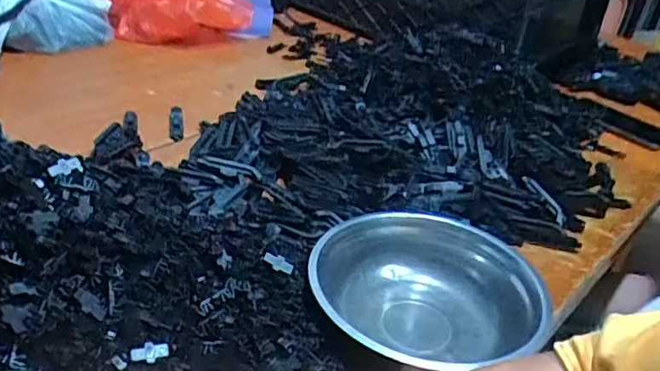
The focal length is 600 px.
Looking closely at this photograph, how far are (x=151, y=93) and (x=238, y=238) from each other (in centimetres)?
47.2

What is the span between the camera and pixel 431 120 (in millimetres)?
869

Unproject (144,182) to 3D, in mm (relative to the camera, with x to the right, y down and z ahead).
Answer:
(-204, -3, 662)

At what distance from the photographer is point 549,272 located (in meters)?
0.66

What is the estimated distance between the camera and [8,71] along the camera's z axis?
2.976 ft

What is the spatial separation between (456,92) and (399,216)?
1.235 feet

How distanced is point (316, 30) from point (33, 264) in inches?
40.27

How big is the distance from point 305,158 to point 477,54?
44.8 centimetres

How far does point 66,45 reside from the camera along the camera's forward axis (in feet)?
3.38

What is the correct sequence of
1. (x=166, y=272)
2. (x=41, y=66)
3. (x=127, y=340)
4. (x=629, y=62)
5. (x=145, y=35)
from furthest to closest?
(x=629, y=62)
(x=145, y=35)
(x=41, y=66)
(x=166, y=272)
(x=127, y=340)

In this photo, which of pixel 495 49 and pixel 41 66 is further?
pixel 495 49

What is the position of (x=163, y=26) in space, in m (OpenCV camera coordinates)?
(-0.312, -0.297, 1.124)

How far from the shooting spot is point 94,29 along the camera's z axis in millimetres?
1078

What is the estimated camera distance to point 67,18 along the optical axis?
3.433ft

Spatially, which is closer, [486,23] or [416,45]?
[416,45]

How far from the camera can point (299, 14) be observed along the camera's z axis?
4.652 feet

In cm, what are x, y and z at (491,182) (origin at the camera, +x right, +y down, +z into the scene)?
(20.0, -0.4, 75.0)

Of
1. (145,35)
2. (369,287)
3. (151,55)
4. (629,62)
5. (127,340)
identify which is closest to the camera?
(127,340)

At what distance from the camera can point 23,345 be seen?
0.40 metres

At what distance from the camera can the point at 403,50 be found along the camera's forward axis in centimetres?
103.8

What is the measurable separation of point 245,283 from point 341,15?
102.5 centimetres

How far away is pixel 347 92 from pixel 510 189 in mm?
327

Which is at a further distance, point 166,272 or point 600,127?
point 600,127
